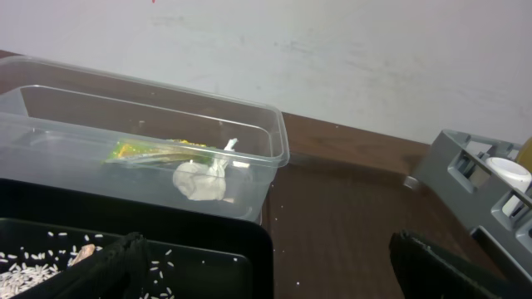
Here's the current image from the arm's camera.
<question>Is the white tissue at (198,178) too wide to go between the gripper's fingers at their full opening of 89 mm? Reply YES or NO.</question>
<answer>NO.</answer>
<question>In the image, should the black tray at (220,257) move up or down to reach the white tissue at (198,178)?</question>
<answer>Up.</answer>
